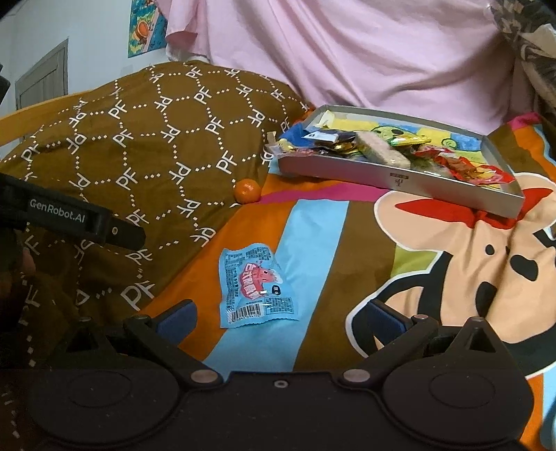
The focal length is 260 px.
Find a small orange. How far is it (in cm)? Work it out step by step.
Location: (247, 190)
Edges: (233, 191), (261, 191)
Span in the image = 261 - 233 = 28 px
True span: about 3.9 cm
Distance from the camera = focal length * true span / span in the image = 260 * 3.9 / 28 = 36.2 cm
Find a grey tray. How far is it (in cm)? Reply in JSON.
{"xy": [400, 179], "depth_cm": 28.9}
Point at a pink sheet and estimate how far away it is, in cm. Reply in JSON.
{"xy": [365, 52], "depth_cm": 43.0}
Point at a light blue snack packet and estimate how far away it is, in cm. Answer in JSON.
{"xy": [255, 284], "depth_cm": 22.2}
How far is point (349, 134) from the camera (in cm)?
38.1
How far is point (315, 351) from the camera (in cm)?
17.1
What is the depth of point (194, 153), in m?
0.363
